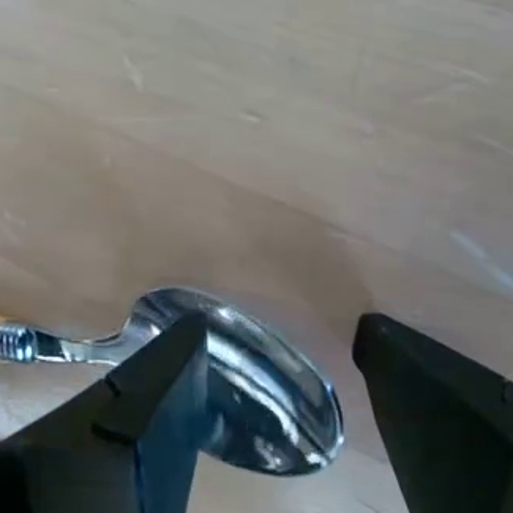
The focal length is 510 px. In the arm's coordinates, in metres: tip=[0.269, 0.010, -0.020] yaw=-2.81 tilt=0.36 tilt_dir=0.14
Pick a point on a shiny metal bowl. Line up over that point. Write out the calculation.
Shiny metal bowl: at (248, 387)
Where the gripper would land: (294, 335)
Offset right in the image ~ -0.009 m
Offset up in the image ~ -0.010 m
Image right, in the arm's axes = (cos(yaw), sin(yaw)) = (cos(-2.81), sin(-2.81)) = (-0.946, -0.326)
Image up, in the arm's axes = (-sin(yaw), cos(yaw)) = (0.326, -0.946)
Move = offset right * image right + offset up * image up = -0.009 * (-0.946, -0.326) + (-0.010) * (0.326, -0.946) = (0.005, 0.012) m
New position = tip + move = (0.269, 0.010) + (0.005, 0.012) = (0.274, 0.022) m
Length of the move = sqrt(0.005**2 + 0.012**2) = 0.013 m
Lined up before moving (within 0.02 m)? 0.013 < 0.02, so yes
